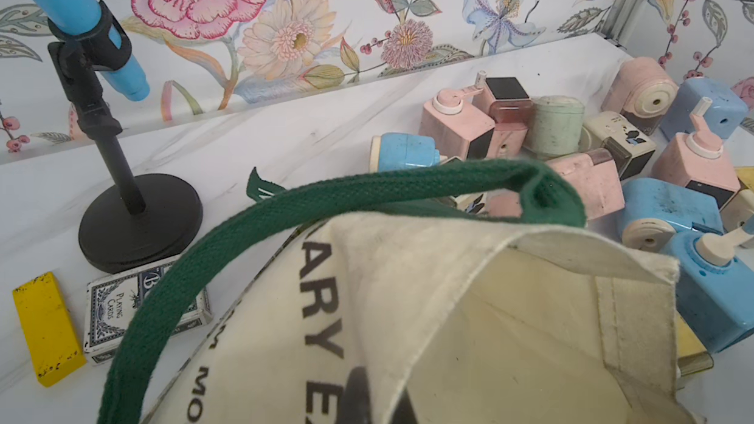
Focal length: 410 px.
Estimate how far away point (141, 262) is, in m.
0.38
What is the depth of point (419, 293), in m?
0.09
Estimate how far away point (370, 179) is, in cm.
13.6
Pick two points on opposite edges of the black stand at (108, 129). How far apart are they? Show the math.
Real size ≈ 19.0 cm
Edges: (77, 35), (152, 261)
Apparent size = √((152 - 77)² + (261 - 35)²) = 238 px
